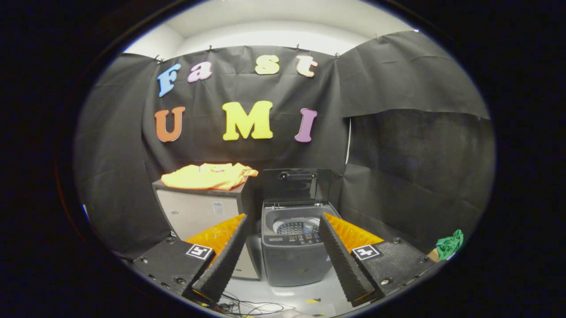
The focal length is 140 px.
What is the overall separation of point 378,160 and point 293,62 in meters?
1.066

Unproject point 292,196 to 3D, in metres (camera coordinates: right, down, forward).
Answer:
(0.033, 0.209, 0.806)

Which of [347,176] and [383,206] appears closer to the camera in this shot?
[383,206]

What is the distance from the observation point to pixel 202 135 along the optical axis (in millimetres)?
883

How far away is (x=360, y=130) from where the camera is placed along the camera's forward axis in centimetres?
98.3

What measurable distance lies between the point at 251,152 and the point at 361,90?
0.933 meters

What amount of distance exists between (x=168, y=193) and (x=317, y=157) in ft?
3.391

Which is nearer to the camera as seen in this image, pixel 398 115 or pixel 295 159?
pixel 398 115

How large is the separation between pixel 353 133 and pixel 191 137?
1239 mm

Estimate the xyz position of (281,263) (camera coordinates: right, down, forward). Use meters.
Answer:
(-0.025, 0.498, 0.498)

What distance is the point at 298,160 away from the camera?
3.680 feet

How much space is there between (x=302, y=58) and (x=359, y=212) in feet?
5.004

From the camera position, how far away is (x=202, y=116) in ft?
2.774

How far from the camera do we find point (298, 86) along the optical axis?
93.2 centimetres

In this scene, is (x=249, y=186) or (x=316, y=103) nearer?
(x=249, y=186)

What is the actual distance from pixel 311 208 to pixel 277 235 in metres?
0.286

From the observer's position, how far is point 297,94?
3.159 feet

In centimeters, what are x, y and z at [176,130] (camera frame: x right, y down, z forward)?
(-81.9, -29.2, 81.7)

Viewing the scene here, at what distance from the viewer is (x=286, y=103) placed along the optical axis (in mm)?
964

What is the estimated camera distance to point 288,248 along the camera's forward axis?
472 millimetres

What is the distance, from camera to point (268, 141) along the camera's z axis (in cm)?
102.0
